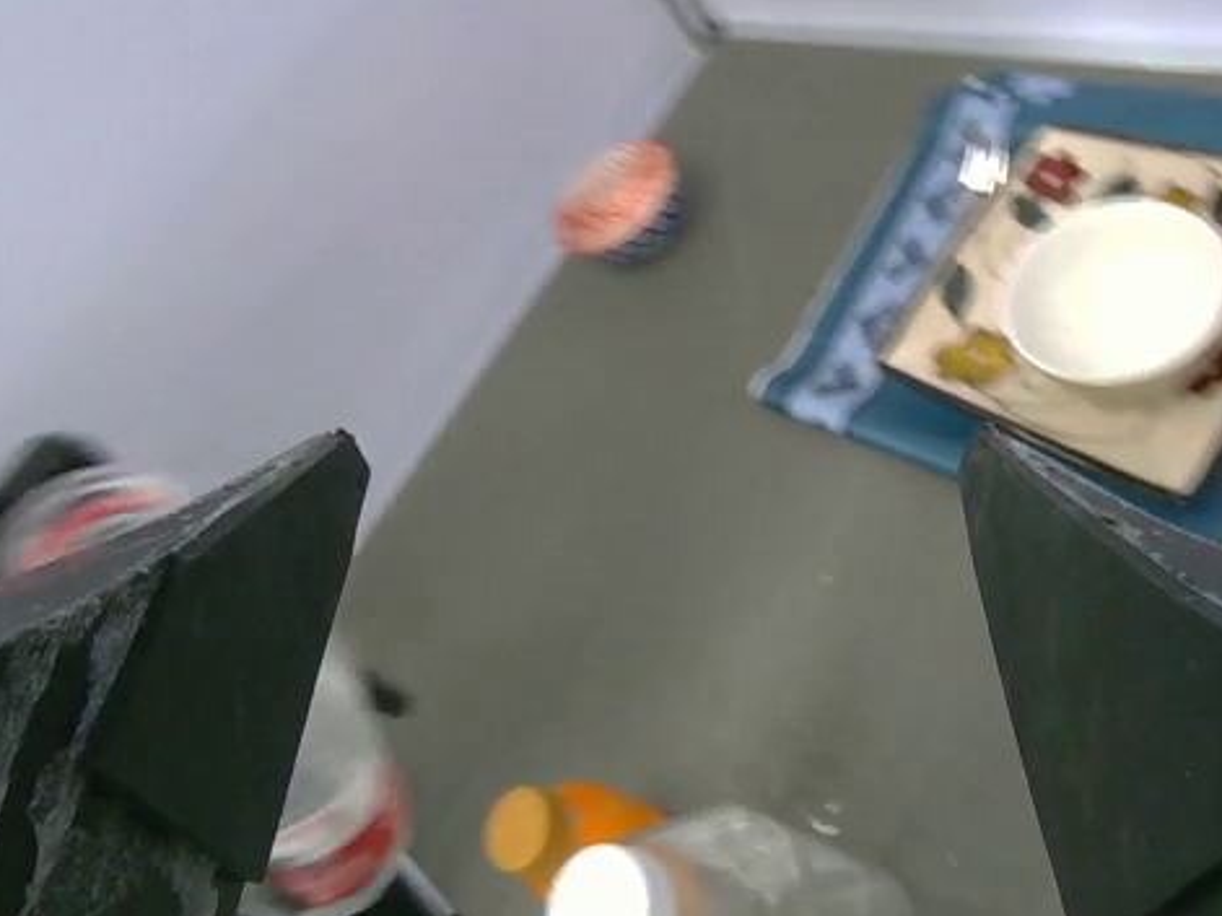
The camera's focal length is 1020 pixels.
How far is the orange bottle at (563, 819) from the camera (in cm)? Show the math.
True size ~ 6.9 cm
Opposite edges: (494, 865), (611, 789)
Apparent size = sqrt((611 - 494)**2 + (865 - 789)**2) = 140 px
Depth = focal length * true size / apparent size = 1020 * 6.9 / 140 = 50.3 cm
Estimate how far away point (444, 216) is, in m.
0.903
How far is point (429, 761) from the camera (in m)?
0.691
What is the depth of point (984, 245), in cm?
66.8
